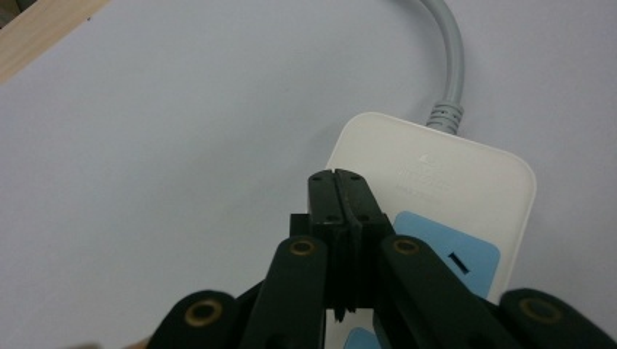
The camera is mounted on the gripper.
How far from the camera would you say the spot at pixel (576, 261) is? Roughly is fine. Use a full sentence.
Along the camera's viewing axis, the spot at pixel (576, 261) is 12 cm out.
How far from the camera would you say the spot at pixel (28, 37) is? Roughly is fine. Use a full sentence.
Along the camera's viewing axis, the spot at pixel (28, 37) is 28 cm out.
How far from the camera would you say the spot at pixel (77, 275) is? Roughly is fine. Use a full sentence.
Along the camera's viewing axis, the spot at pixel (77, 275) is 17 cm out.
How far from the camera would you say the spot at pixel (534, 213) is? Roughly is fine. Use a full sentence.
Along the camera's viewing axis, the spot at pixel (534, 213) is 13 cm out.
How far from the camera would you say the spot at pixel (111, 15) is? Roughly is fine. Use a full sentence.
Along the camera's viewing axis, the spot at pixel (111, 15) is 23 cm out.
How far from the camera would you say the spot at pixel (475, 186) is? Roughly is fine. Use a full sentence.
Along the camera's viewing axis, the spot at pixel (475, 186) is 11 cm out.
